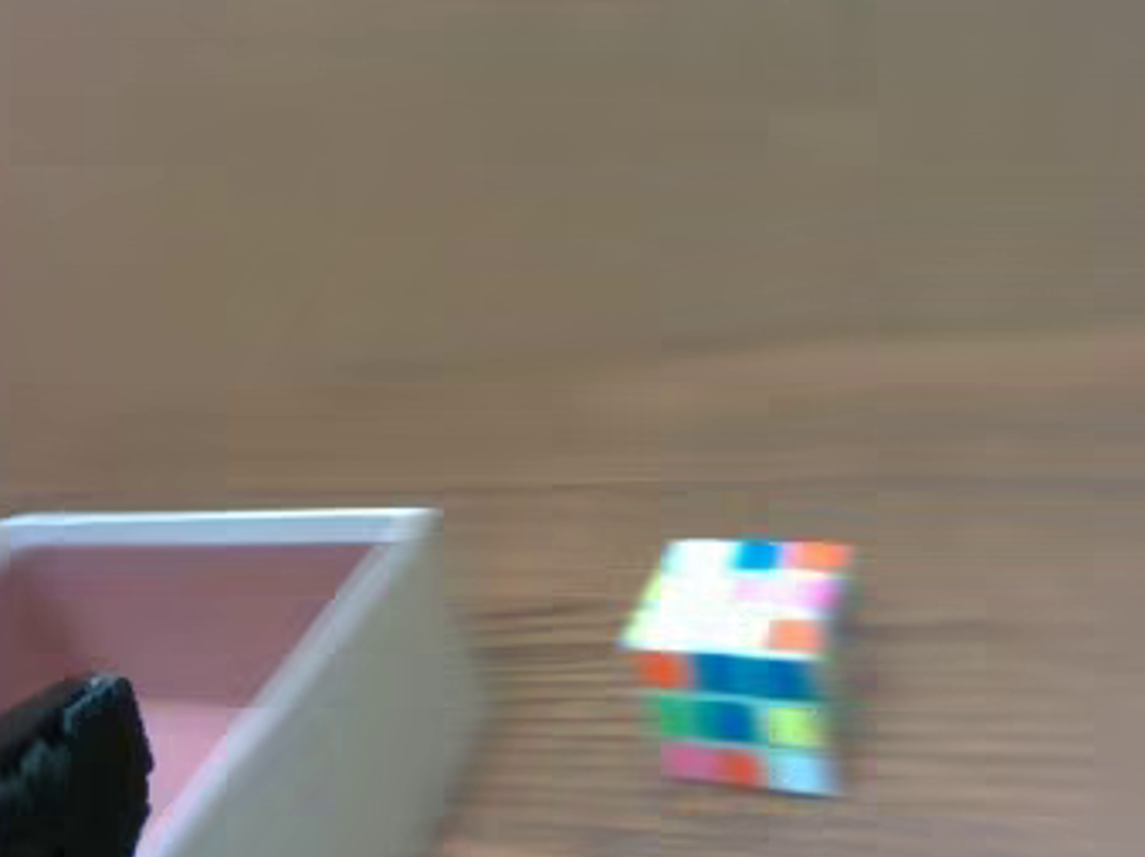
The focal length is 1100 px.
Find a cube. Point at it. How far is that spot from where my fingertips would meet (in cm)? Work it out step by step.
Where the fingertips would meet: at (648, 741), depth: about 9.5 cm
Cube: at (733, 635), depth: about 33.3 cm
Forward = object depth - fingertip depth = 33.3 - 9.5 = 23.8 cm
Right of the fingertips: about 2.5 cm
Down from the fingertips: about 5.5 cm
Distance = sqrt(forward^2 + right^2 + down^2) = sqrt(23.8^2 + 2.5^2 + 5.5^2) = 24.6 cm
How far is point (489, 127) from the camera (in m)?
0.650
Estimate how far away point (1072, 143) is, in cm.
55.9
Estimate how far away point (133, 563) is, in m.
0.422
